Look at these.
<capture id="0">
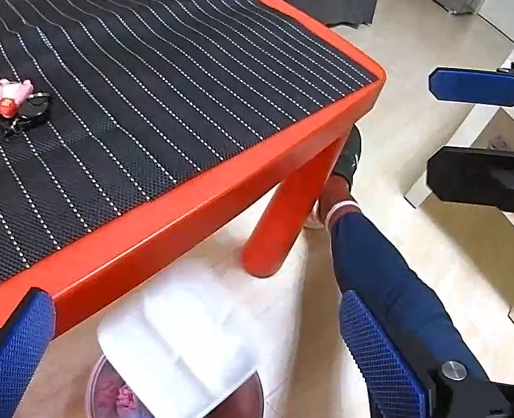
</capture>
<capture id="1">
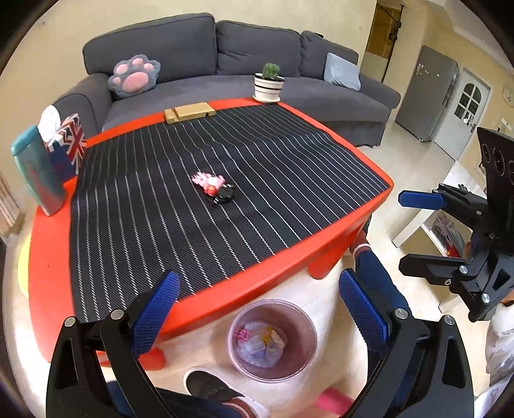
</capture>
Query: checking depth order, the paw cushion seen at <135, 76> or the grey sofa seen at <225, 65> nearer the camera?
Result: The paw cushion
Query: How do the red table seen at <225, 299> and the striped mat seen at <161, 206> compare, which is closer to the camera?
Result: The red table
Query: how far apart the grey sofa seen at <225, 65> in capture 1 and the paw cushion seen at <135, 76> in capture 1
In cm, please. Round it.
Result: 57 cm
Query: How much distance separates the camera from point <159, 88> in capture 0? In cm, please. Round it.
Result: 28 cm
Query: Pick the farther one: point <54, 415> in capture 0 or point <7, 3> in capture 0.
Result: Point <54, 415> in capture 0
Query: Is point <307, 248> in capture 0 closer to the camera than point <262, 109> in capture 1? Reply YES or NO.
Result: NO
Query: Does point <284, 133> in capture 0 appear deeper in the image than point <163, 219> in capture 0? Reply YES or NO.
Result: YES
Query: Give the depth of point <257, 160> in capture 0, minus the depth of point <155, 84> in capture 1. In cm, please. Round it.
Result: -48 cm
